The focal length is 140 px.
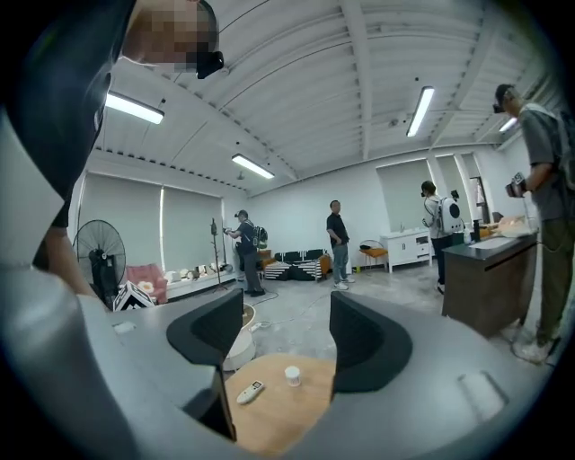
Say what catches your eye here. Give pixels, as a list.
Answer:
- remote (249,392)

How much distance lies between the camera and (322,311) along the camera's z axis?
5.296 feet

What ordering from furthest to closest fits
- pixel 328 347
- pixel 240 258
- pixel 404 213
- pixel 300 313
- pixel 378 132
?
1. pixel 240 258
2. pixel 404 213
3. pixel 378 132
4. pixel 300 313
5. pixel 328 347

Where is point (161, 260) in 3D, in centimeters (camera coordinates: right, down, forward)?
(-264.1, 73.6, 223.2)

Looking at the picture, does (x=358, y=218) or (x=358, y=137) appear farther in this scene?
(x=358, y=218)

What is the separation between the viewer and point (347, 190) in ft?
10.729

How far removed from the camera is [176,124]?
4.562 ft

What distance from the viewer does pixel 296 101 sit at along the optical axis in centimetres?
148.9

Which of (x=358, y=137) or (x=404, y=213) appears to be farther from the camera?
(x=404, y=213)

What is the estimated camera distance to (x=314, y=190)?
3.679 m

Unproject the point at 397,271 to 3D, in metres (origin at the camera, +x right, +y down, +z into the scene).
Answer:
(2.369, 0.960, 2.303)

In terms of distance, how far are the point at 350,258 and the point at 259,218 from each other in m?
3.040

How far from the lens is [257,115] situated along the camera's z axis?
1.657 m

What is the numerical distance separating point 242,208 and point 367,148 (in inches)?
156.34

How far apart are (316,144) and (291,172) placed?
3.456ft

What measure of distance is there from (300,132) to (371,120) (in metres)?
1.230

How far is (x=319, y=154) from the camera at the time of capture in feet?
9.469

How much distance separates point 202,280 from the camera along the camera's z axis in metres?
2.748
